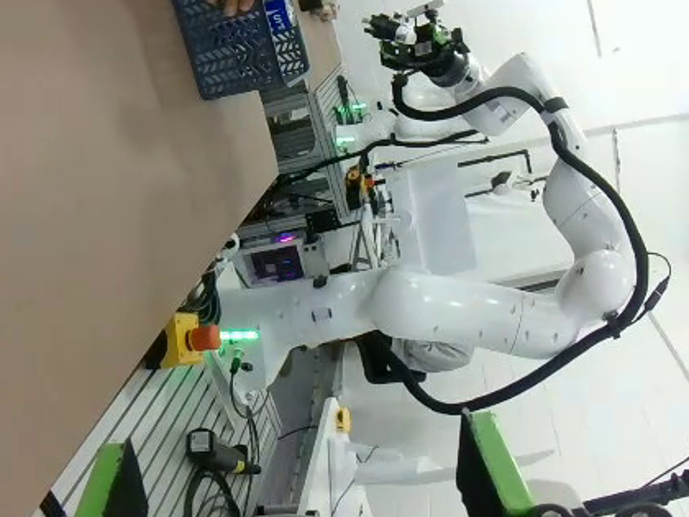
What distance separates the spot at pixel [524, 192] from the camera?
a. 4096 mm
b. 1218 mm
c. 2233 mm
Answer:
a.
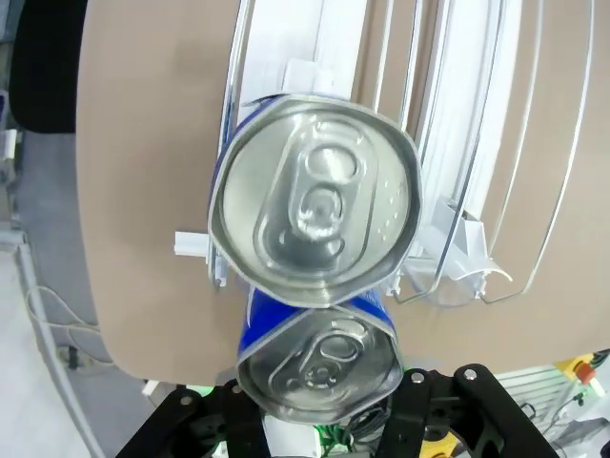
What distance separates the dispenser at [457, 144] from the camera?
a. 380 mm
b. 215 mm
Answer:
b.
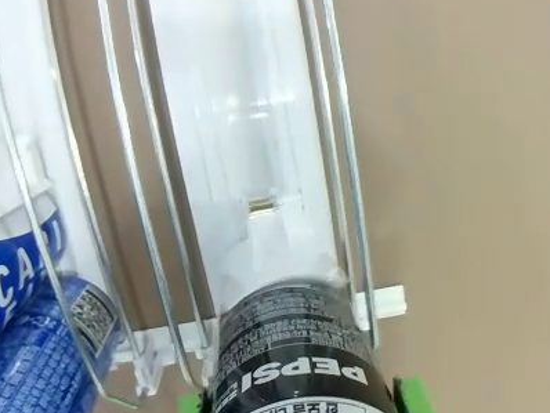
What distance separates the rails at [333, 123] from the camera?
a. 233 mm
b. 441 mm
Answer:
a.
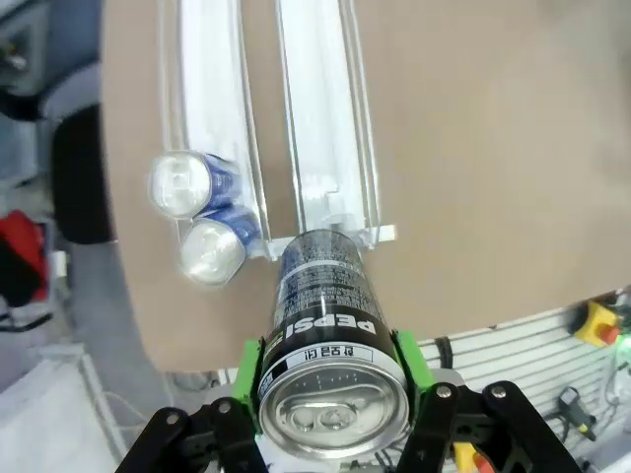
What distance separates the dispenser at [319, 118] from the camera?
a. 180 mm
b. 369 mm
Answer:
b.
